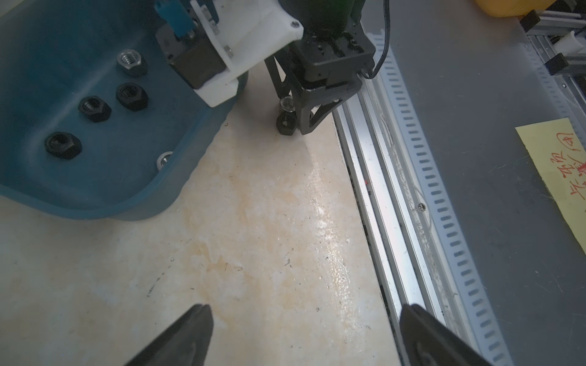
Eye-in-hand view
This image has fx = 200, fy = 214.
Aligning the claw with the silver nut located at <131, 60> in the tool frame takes 191 millimetres left and 110 millimetres up.
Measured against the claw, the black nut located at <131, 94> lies left.
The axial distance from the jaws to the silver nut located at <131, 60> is 210 millimetres.
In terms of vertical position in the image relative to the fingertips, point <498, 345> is further down.
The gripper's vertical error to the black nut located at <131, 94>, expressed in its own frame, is 78 millimetres up.
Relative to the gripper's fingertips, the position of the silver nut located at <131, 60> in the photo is higher.
